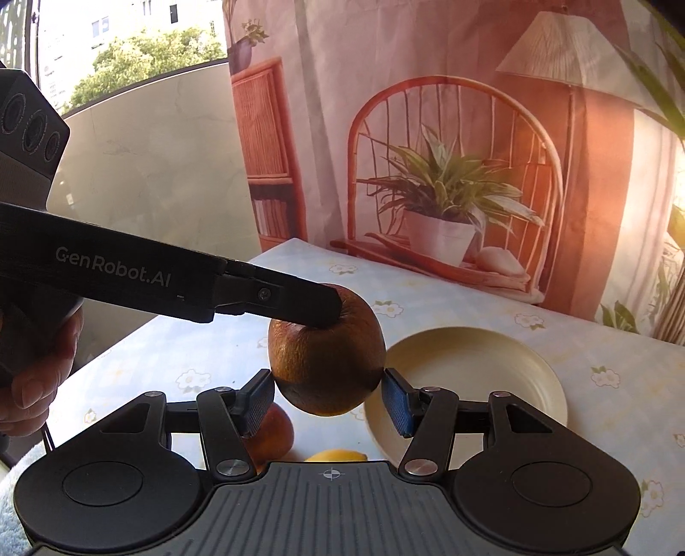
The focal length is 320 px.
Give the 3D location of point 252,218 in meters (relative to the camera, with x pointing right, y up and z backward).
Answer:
(-0.258, 0.269, -1.043)

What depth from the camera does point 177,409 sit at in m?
0.084

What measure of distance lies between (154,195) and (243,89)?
1.534 ft

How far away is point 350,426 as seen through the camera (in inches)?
10.80

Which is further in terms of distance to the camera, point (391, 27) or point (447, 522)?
point (391, 27)

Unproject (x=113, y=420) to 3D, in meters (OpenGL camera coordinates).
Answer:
(-0.057, -0.033, -0.067)

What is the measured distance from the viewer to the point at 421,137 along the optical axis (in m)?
0.472

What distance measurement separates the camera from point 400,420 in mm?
103

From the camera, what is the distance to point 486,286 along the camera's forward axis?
525 millimetres

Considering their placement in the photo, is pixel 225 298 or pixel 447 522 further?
pixel 225 298

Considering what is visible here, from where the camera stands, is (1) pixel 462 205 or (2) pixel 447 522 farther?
(1) pixel 462 205

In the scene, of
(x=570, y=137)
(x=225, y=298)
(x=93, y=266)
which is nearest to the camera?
(x=93, y=266)

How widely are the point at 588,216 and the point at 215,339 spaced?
58.1 cm

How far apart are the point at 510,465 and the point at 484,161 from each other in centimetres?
49.6

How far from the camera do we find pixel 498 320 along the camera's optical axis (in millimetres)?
376

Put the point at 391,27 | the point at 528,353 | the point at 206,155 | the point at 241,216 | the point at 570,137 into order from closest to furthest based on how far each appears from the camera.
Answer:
the point at 528,353, the point at 570,137, the point at 391,27, the point at 206,155, the point at 241,216

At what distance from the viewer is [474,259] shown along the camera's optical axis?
0.518 m

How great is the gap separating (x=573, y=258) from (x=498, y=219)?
14.6 centimetres

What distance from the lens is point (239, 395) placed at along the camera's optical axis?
3.98 inches

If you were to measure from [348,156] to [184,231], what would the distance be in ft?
2.162

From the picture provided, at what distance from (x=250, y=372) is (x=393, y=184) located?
416 millimetres

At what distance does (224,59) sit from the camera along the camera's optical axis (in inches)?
30.00

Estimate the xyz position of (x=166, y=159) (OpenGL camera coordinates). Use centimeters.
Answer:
(-50.8, 43.5, -84.2)
